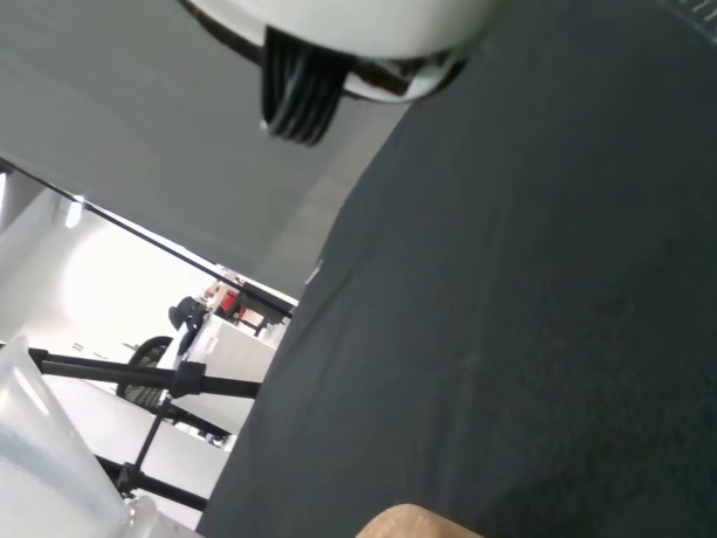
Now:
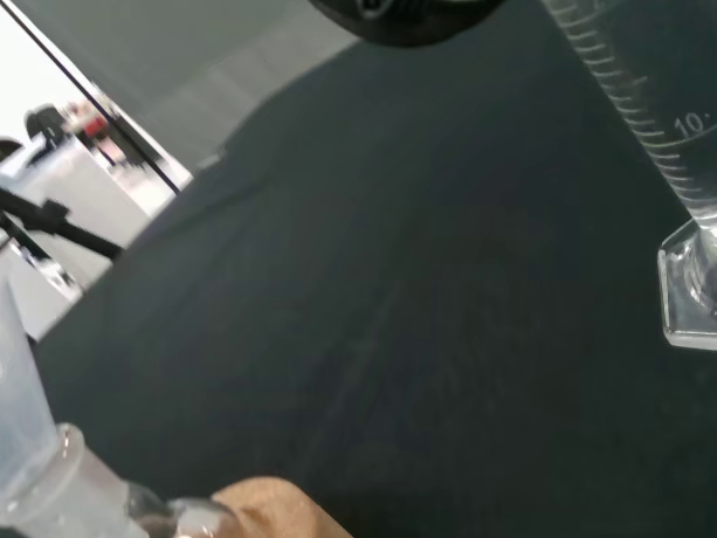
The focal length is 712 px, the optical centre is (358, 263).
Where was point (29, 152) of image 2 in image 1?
[179, 341]
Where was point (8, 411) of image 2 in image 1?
[53, 486]
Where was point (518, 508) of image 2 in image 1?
[665, 440]
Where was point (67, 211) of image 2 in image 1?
[203, 366]
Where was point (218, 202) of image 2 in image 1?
[324, 304]
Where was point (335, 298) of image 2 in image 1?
[436, 330]
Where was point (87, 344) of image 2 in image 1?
[245, 479]
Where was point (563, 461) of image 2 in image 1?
[698, 369]
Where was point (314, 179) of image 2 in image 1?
[396, 241]
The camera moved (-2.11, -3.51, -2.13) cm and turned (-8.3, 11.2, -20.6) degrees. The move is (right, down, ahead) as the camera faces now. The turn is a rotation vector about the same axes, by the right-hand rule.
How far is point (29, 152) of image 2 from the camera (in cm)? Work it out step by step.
Match in image 1: (179, 341)
Lens distortion: small
With the camera's turn undone = (179, 341) rotated by (8.3, -11.2, 20.6) degrees = (25, 142)
Shift in y = 142 − 152 = -10 px
Pixels from centre = 142 − 263 = -121 px
Depth = (focal length × move down − pixels from centre × move ahead) / shift = (712 × (-3.51) − (-121) × (-2.13)) / (-10) = (-2499.12 − 257.73) / (-10) = -2756.85 / (-10) = 275.7 cm
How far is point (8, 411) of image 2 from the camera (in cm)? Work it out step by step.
Match in image 1: (53, 486)
Lens distortion: small
With the camera's turn undone = (53, 486) rotated by (8.3, -11.2, 20.6) degrees = (-165, 241)
Shift in x = -165 − 8 = -173 px
Pixels from centre = -165 − 358 = -523 px
Depth = (focal length × move right − pixels from centre × move ahead) / shift = (712 × (-2.11) − (-523) × (-2.13)) / (-173) = (-1502.32 − 1113.99) / (-173) = -2616.31 / (-173) = 15.1 cm
